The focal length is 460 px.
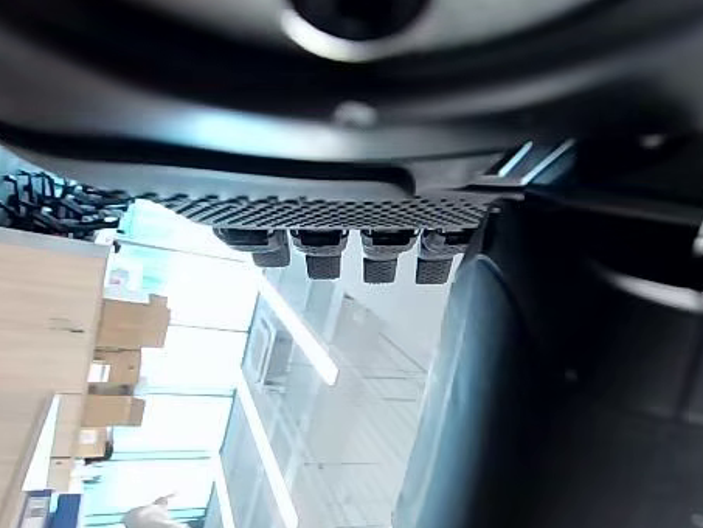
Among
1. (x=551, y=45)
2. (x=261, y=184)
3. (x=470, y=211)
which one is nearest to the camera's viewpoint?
(x=551, y=45)

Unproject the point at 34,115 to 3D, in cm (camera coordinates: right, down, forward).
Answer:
(-3.2, -1.5, 4.9)

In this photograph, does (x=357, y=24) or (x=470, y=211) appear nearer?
(x=357, y=24)

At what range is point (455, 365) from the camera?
55mm

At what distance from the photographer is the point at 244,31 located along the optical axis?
1.71 inches

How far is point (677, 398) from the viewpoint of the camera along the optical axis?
4.0 cm

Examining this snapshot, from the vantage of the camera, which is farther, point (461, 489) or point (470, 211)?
point (470, 211)

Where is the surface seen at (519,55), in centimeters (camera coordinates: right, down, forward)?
(1.4, -1.8, 4.2)

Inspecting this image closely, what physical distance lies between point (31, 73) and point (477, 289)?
1.93 inches

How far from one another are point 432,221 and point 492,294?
5.3 cm

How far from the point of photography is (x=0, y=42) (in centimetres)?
4.4

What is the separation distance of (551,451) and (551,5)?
1.56 inches

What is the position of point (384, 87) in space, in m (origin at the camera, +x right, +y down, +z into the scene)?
(0.003, -0.016, 0.044)

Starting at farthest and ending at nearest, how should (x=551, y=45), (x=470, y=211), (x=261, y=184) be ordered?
(x=470, y=211)
(x=261, y=184)
(x=551, y=45)

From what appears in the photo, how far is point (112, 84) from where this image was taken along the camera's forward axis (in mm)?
46

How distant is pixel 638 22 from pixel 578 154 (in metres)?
0.013

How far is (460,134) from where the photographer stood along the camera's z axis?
4.7 centimetres

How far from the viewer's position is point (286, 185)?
65 mm

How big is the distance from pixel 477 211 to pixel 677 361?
0.051 meters

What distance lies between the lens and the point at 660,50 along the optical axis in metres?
0.040

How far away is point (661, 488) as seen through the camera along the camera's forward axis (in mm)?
41

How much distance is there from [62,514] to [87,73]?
2.804ft
